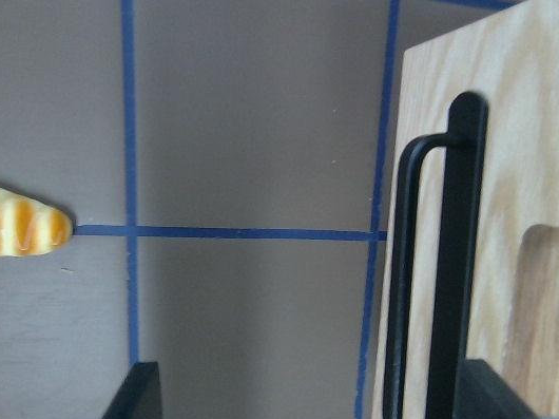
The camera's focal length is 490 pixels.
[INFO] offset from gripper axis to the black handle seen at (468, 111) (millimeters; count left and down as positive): [-102, -92]
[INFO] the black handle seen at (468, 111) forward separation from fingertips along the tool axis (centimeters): 16.0
